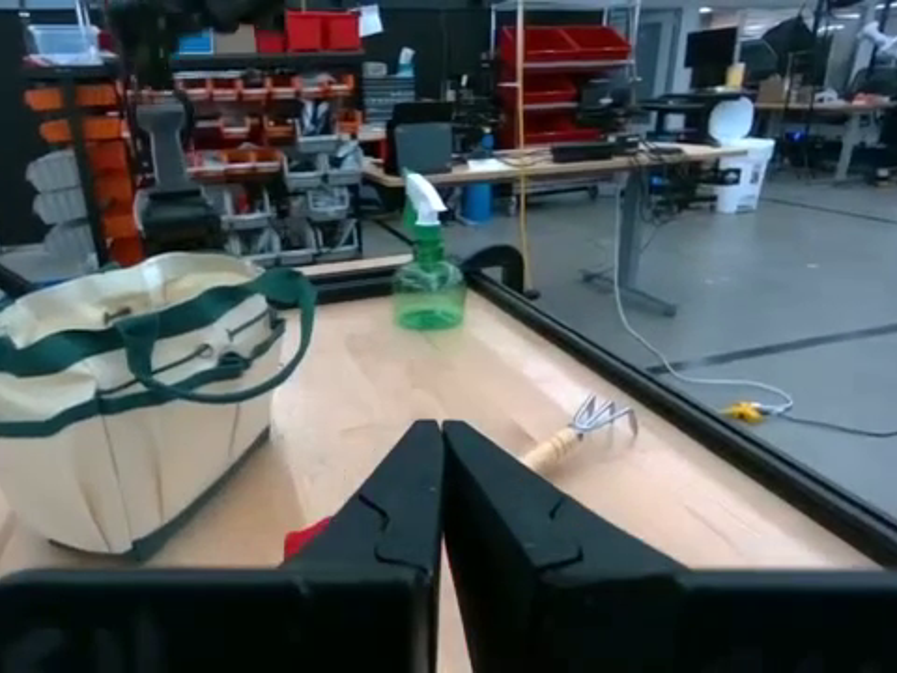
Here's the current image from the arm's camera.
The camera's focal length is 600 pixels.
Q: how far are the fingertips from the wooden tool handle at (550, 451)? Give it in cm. 33.9 cm
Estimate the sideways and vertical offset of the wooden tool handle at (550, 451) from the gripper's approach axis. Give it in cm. right by 11.1 cm; down by 16.7 cm
